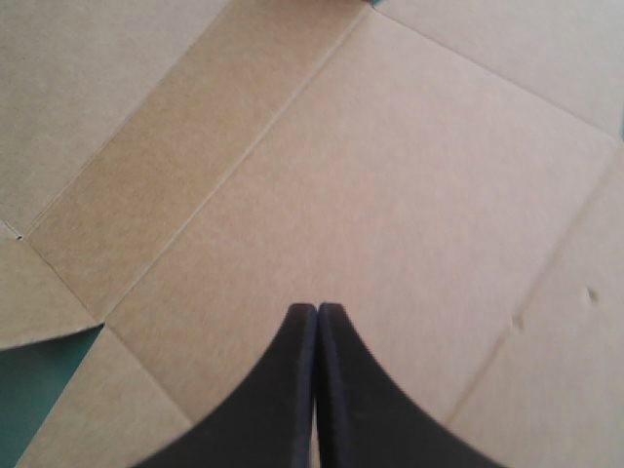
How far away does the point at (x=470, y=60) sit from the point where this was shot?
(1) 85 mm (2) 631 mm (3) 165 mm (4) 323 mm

4

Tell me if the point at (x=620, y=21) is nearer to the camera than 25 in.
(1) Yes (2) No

1

